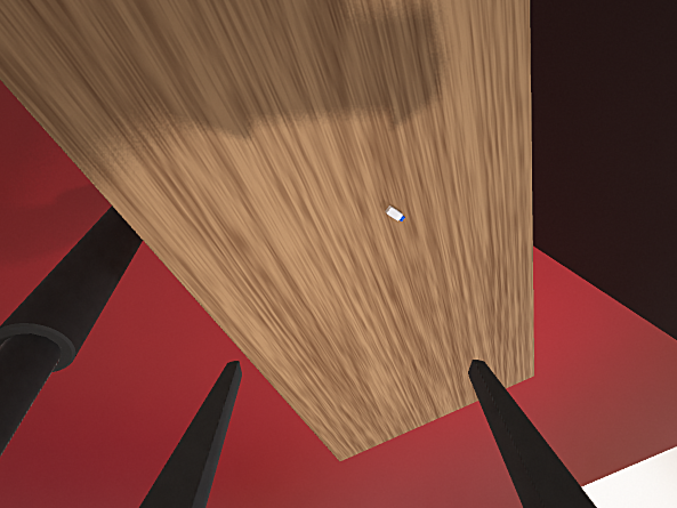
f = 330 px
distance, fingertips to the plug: 12.9 inches.
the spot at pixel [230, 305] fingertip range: 14.3 inches.
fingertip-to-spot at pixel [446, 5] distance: 15.1 inches.
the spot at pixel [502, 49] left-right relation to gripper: Right.
